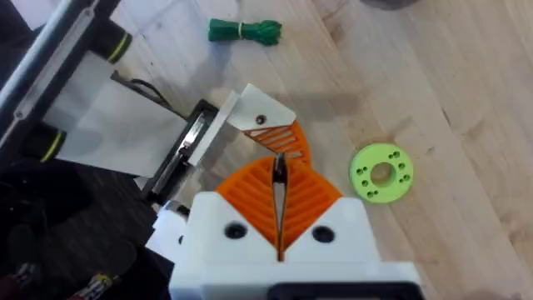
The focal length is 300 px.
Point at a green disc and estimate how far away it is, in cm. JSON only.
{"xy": [384, 192], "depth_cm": 44.2}
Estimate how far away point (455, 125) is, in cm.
44.3
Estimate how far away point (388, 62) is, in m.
0.430
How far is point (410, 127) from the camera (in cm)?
44.4
